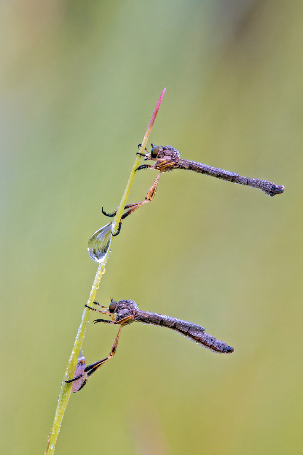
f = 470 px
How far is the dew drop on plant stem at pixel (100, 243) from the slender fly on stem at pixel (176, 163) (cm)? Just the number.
1.1
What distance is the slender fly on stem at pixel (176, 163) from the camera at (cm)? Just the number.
4.6
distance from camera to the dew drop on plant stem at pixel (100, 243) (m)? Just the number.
0.041
